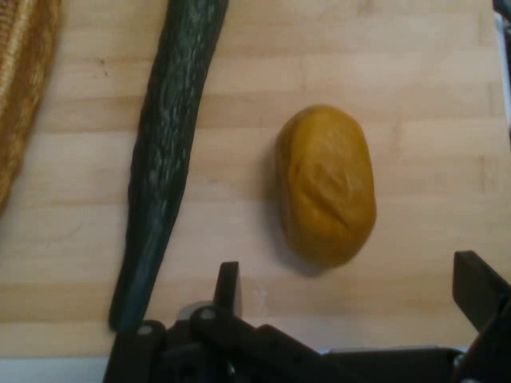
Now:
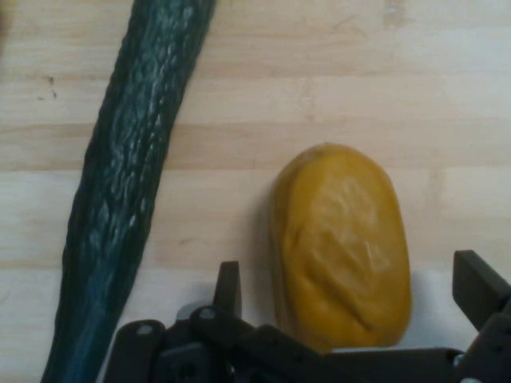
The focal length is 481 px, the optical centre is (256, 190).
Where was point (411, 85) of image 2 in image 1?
[379, 60]
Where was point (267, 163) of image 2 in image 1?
[272, 122]
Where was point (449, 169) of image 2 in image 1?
[407, 122]
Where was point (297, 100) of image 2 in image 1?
[293, 73]
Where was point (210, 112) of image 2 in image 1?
[227, 84]
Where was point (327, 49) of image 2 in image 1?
[315, 33]
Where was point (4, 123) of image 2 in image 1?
[68, 96]
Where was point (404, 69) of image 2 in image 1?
[373, 47]
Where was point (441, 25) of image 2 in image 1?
[401, 13]
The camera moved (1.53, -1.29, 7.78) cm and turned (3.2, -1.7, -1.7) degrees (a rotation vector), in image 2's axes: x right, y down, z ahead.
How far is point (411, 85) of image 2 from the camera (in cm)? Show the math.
Match in image 1: (379, 60)
Lens distortion: small
Corrected for the turn = (379, 60) rotated by (-3.2, 1.7, 1.7) degrees = (396, 91)
Disparity in x = 396 - 411 = -15 px
Pixels from centre = 396 - 256 = 140 px
Depth = (focal length × move right - pixels from centre × move ahead) / disparity = (481 × 1.53 - 140 × 7.78) / (-15) = (735.93 - 1089.2) / (-15) = -353.27 / (-15) = 23.6 cm
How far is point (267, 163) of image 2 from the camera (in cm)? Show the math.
Match in image 1: (272, 122)
Lens distortion: small
Corrected for the turn = (272, 122) rotated by (-3.2, 1.7, 1.7) degrees = (288, 150)
Disparity in x = 288 - 267 = 21 px
Pixels from centre = 288 - 256 = 32 px
Depth = (focal length × move right - pixels from centre × move ahead) / disparity = (481 × 1.53 - 32 × 7.78) / 21 = (735.93 - 248.96) / 21 = 486.97 / 21 = 23.2 cm
